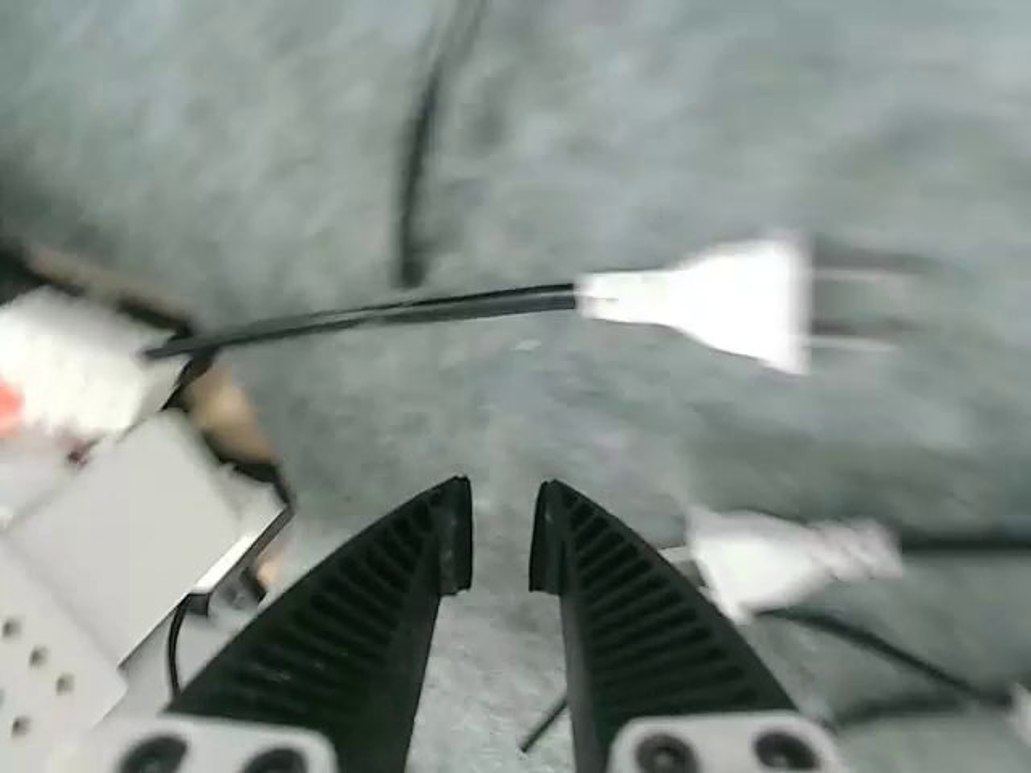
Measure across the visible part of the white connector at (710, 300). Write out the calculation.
Physical size ≈ 4.5 cm
Edges: (577, 295), (808, 304)
Size in pixels = √((808 − 577)² + (304 − 295)²) = 231 px
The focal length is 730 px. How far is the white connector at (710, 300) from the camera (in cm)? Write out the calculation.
Distance = focal length × physical size ÷ size in pixels = 730 × 4.5 ÷ 231 = 14.2 cm
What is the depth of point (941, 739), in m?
0.19
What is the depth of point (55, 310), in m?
0.21
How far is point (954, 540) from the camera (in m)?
0.16
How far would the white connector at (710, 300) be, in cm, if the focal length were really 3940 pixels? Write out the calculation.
Distance = focal length × physical size ÷ size in pixels = 3940 × 4.5 ÷ 231 = 76.8 cm
